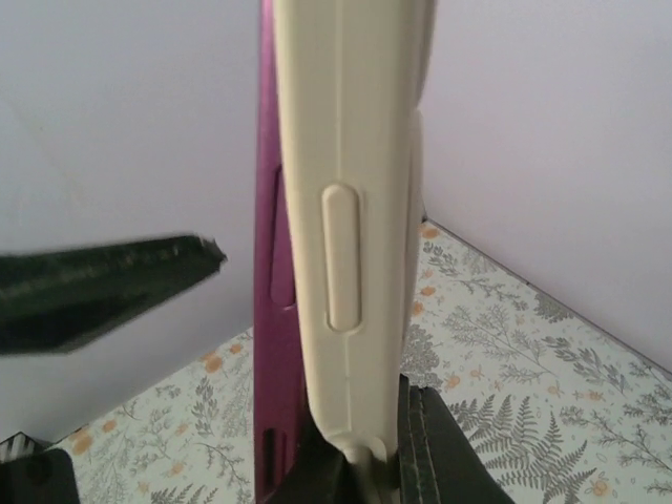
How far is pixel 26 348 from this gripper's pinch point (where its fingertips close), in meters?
0.094

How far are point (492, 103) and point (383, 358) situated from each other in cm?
49.3

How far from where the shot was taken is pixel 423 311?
0.627 meters

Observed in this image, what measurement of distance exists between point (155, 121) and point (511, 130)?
0.449m

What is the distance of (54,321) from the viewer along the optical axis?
119 millimetres

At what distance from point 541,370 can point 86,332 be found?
0.485m

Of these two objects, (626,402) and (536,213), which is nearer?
(626,402)

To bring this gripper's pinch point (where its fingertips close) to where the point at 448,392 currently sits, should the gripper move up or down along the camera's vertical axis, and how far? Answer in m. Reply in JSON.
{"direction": "down", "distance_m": 0.129}

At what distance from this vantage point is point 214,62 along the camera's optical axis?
610mm

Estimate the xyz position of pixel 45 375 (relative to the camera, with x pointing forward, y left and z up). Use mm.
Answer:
(710, 432, -185)

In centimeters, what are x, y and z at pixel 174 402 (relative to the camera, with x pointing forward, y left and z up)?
(66.3, 22.9, -21.6)

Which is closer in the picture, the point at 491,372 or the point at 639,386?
the point at 639,386

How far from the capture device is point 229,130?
0.655 m

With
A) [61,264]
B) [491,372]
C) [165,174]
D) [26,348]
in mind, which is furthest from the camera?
[165,174]

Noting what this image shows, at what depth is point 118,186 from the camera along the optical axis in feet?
2.070

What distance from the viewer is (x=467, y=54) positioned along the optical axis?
0.482 m

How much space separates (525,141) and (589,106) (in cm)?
10.2

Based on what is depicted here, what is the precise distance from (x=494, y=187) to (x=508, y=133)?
0.098m

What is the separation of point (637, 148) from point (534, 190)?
153 millimetres

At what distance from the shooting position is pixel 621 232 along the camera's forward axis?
407 mm

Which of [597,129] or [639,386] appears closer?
[597,129]

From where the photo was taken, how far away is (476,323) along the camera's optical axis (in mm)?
575

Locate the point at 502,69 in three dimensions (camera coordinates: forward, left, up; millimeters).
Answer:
(442, -169, 184)

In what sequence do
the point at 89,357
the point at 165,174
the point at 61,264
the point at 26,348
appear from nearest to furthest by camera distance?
the point at 61,264, the point at 26,348, the point at 165,174, the point at 89,357

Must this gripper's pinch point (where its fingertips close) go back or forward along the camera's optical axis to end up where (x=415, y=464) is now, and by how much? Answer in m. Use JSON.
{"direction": "back", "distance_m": 0.030}

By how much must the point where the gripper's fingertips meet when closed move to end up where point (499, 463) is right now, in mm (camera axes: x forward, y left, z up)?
(335, -151, -175)

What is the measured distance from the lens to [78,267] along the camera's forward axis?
90 millimetres
